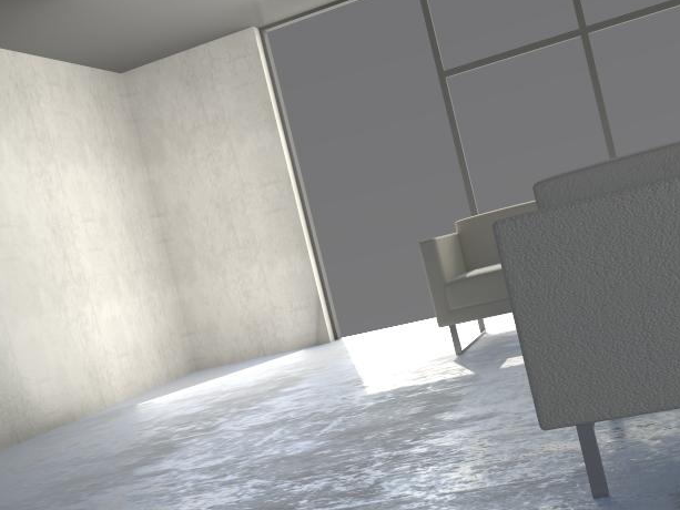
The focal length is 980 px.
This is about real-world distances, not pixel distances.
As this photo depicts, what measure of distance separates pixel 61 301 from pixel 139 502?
143 inches

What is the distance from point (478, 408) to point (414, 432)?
0.29 metres

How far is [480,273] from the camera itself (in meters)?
4.85

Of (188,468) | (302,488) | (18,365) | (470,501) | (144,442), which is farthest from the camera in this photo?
(18,365)

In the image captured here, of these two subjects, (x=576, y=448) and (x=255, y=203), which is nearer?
(x=576, y=448)

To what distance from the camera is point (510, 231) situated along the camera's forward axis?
200 centimetres

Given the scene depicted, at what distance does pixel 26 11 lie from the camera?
5.89 m

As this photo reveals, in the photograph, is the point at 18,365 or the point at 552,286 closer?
the point at 552,286

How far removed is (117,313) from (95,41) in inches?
75.8

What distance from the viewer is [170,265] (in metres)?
7.97

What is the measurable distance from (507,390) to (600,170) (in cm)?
165

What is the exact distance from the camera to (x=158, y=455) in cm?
394

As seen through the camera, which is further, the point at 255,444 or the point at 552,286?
the point at 255,444

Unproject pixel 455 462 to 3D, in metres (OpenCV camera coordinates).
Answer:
(0.30, 0.55, 2.59)

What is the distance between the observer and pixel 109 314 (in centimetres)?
694

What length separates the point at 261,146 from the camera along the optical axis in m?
7.67

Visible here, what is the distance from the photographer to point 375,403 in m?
3.97

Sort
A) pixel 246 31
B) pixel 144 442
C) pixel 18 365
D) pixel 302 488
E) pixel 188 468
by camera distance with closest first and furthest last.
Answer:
pixel 302 488 < pixel 188 468 < pixel 144 442 < pixel 18 365 < pixel 246 31

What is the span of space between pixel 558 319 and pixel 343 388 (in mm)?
2751

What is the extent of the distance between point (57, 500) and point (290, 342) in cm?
433

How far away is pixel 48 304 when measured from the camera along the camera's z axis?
6272mm

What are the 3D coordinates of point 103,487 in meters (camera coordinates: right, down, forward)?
(-0.86, 0.84, 3.48)

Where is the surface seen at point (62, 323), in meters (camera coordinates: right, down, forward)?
(-1.83, 0.45, 6.37)
